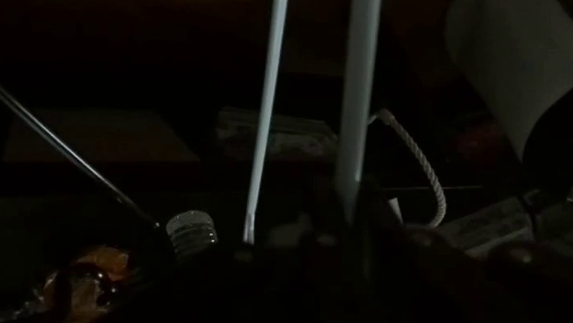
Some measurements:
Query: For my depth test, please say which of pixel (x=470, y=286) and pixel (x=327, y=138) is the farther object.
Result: Pixel (x=327, y=138) is further away.
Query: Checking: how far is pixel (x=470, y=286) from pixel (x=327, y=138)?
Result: Straight line: 89.1 centimetres.
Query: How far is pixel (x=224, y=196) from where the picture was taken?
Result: 76.7 centimetres or so.
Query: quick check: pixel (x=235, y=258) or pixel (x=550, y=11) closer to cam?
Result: That's pixel (x=235, y=258).
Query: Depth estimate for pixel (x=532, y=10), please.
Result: Maybe 108.1 centimetres.
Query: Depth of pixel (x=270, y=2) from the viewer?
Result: Roughly 107.0 centimetres from the viewpoint.
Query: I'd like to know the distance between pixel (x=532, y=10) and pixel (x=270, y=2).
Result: About 45.8 centimetres, straight-line.
